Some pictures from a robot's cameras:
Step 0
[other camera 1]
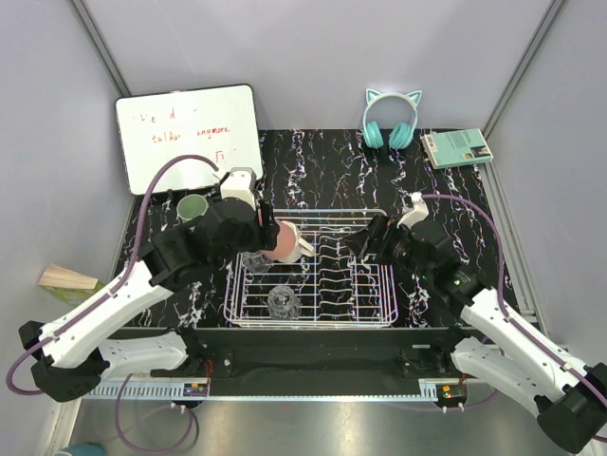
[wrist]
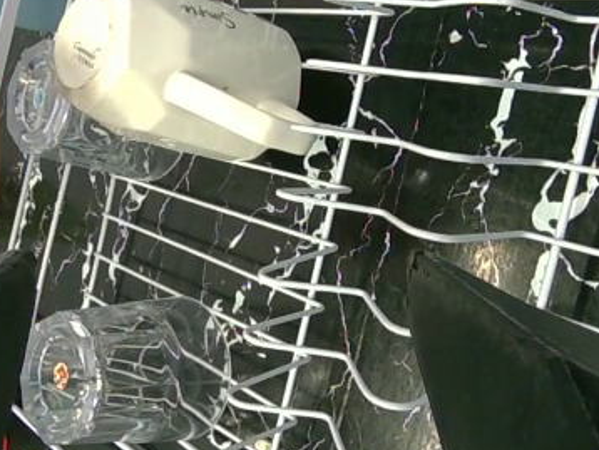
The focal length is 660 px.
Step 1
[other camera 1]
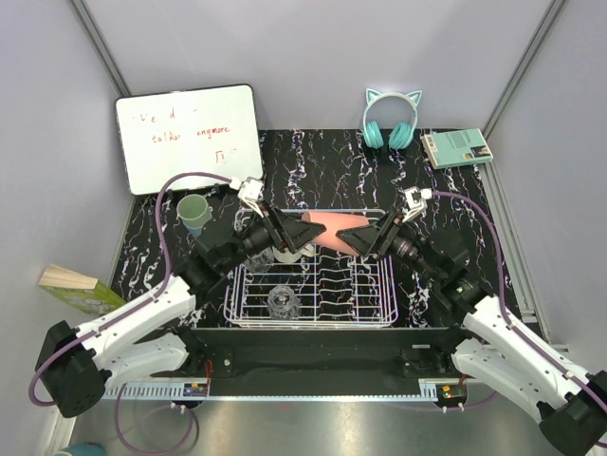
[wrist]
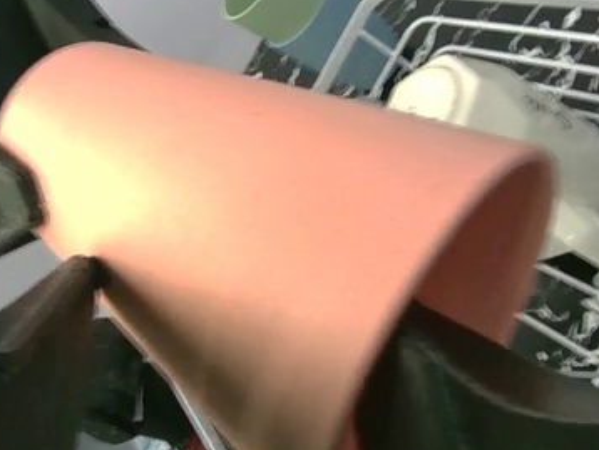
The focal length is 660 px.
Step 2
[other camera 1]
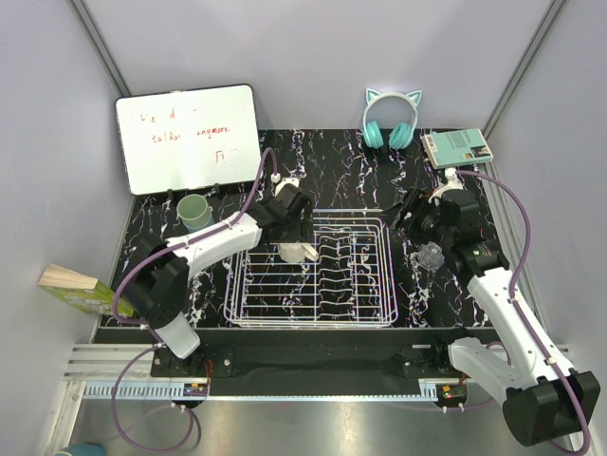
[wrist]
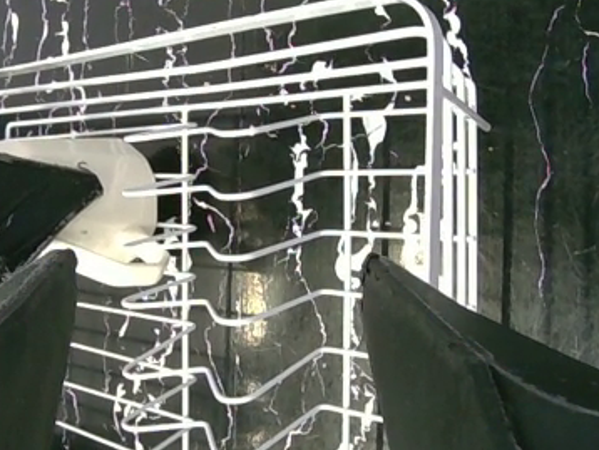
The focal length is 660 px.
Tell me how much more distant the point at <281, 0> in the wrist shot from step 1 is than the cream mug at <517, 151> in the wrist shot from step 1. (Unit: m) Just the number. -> 0.380
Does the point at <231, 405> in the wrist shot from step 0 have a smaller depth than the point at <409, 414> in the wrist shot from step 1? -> No.
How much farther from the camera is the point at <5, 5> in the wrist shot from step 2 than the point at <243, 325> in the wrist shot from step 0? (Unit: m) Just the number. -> 0.150
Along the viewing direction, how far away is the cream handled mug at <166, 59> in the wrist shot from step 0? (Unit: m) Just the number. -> 0.284
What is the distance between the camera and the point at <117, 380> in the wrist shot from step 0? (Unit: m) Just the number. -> 0.319
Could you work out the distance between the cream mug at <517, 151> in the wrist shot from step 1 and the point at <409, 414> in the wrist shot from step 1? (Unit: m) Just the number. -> 0.049
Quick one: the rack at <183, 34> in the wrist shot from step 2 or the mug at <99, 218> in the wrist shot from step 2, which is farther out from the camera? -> mug
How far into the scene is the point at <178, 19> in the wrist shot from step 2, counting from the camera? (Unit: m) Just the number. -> 0.424
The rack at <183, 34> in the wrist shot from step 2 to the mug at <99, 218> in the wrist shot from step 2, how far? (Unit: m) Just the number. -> 0.126
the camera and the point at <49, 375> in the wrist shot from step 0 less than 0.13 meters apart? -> No.
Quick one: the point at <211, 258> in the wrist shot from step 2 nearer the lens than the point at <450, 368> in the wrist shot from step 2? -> No.
